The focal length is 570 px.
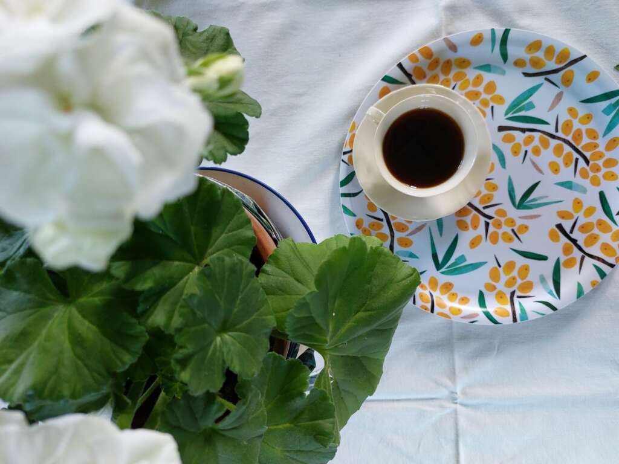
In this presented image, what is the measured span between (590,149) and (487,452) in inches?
16.3

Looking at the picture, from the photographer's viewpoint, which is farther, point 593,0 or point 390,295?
point 593,0

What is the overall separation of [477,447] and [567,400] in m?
0.13

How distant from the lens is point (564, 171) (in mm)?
729

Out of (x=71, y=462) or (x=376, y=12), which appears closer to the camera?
(x=71, y=462)

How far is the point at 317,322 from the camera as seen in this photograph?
1.30 ft

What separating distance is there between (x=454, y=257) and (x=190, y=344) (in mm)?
492

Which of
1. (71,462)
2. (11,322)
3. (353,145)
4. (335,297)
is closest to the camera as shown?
(71,462)

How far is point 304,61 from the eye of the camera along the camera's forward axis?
0.73m

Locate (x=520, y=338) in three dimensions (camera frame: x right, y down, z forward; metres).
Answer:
(0.28, 0.14, 0.75)

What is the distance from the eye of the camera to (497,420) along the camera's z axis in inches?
29.5

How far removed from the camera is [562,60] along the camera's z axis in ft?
2.34

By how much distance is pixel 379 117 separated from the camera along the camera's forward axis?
699mm

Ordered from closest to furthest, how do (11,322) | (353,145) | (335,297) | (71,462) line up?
1. (71,462)
2. (11,322)
3. (335,297)
4. (353,145)

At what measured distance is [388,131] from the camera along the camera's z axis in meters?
0.72

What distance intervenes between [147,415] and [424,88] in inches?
19.5

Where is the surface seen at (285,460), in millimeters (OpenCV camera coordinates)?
(-18, 169, 422)

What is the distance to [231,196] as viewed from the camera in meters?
0.37

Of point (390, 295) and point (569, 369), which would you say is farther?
point (569, 369)

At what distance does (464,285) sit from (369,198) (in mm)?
171

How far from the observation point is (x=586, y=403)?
75cm

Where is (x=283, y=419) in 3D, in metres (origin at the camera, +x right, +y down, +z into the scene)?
(-0.02, 0.14, 0.42)

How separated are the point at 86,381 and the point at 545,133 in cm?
63
